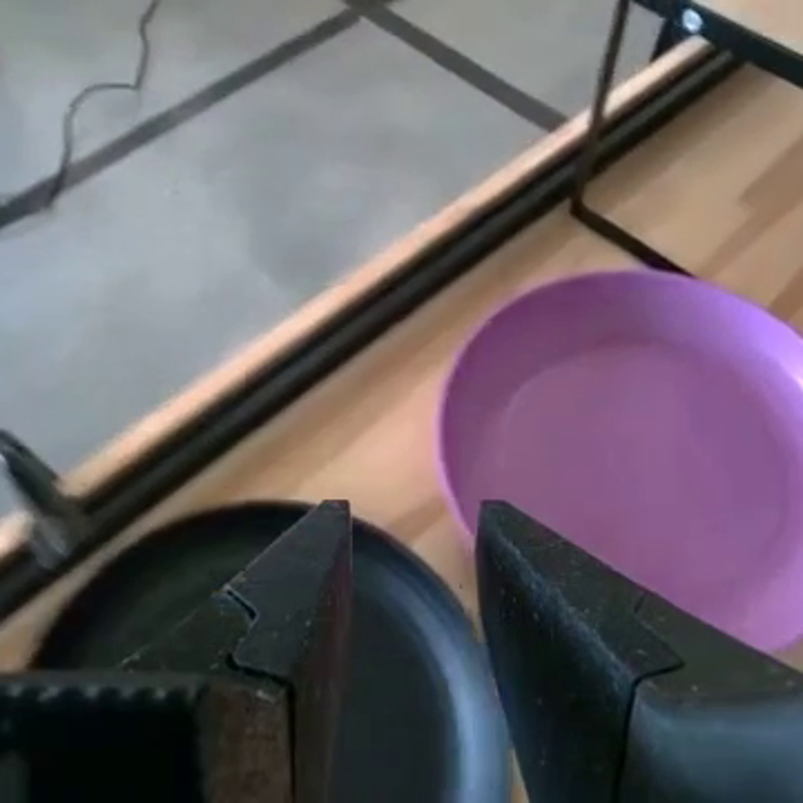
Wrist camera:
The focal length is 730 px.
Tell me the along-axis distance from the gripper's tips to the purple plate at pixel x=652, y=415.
24.1 centimeters

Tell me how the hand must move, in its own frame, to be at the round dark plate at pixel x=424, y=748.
1.6 centimeters to the right, 17.0 centimeters down, 12.7 centimeters forward

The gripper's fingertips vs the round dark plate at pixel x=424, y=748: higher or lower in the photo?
higher

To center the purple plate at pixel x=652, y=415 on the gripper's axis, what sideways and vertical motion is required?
13.6 centimeters to the right, 7.1 centimeters down

